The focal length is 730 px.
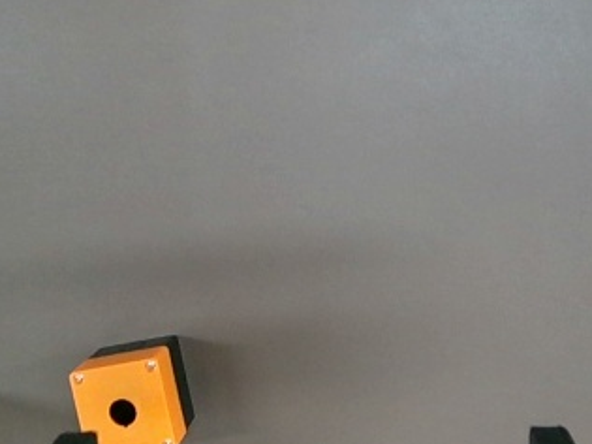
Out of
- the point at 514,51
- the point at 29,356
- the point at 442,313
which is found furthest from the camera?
the point at 29,356

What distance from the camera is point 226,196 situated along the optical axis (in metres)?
0.622

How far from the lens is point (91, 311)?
648mm

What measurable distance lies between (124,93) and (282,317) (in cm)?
23.1

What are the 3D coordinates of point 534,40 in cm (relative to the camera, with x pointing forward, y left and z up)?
(57.5, -19.6, 14.9)

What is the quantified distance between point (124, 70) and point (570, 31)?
1.217 ft

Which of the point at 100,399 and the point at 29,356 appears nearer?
the point at 100,399

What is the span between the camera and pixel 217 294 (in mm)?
635

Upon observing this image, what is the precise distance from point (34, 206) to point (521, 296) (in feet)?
1.380

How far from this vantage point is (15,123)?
631 mm

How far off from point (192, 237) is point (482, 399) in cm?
28.4

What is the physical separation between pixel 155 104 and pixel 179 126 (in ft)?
0.091

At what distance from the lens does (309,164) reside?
610 millimetres

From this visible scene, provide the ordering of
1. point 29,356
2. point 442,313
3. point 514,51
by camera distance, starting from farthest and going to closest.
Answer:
point 29,356 → point 442,313 → point 514,51

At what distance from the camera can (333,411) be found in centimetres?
64.0

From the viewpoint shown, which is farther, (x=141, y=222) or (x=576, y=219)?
(x=141, y=222)

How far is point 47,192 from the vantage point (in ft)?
2.090

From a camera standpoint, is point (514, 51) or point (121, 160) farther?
point (121, 160)

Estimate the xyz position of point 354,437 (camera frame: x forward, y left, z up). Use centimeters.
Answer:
(64.2, -5.2, -18.6)

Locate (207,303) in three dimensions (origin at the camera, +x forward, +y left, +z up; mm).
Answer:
(637, 74, -69)

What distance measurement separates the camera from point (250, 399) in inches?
25.45

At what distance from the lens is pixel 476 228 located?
60.4 centimetres

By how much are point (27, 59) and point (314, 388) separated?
37.0cm
